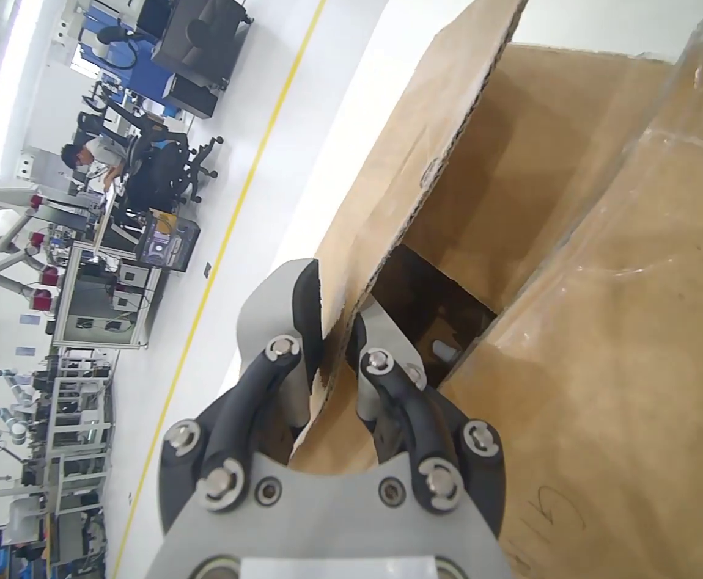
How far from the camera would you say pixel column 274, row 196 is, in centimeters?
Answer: about 178.7 centimeters
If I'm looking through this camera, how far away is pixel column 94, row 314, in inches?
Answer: about 110.1 inches
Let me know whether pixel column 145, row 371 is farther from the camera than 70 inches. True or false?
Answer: true
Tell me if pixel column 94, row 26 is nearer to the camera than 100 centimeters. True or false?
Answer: false
